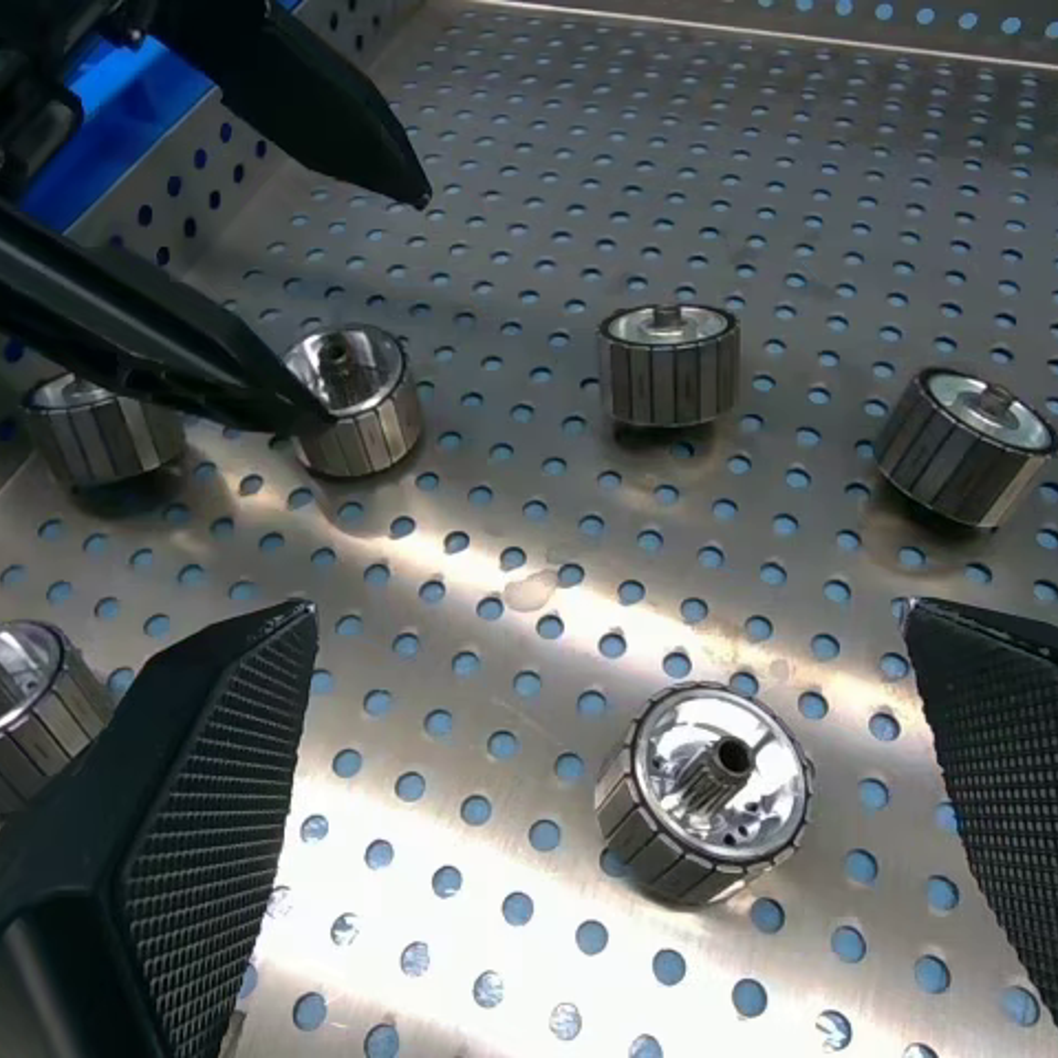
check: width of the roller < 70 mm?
yes
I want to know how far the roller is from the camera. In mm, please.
approx. 163 mm
